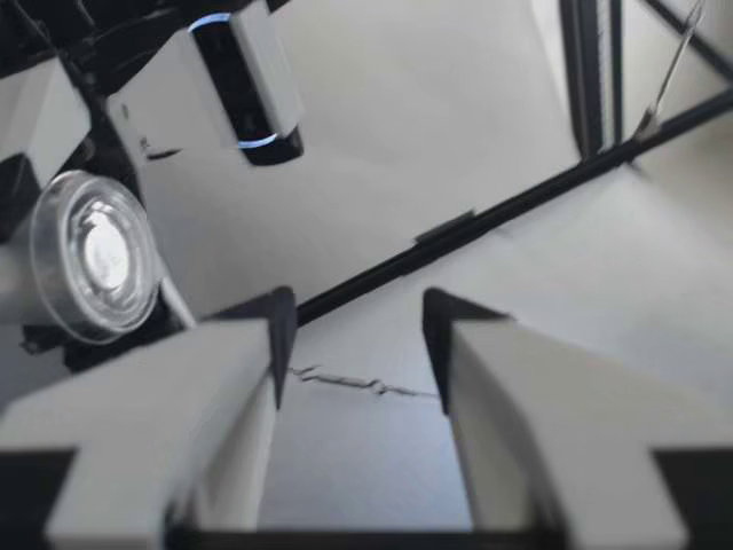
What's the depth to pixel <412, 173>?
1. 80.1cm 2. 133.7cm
1
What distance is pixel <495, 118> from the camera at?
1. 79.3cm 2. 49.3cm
1
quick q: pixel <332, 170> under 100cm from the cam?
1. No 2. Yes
2
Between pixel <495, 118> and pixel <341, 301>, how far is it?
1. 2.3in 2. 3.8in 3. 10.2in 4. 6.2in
3
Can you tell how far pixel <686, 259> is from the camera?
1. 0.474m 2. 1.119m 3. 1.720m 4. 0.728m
4
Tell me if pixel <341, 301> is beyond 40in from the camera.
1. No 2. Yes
1
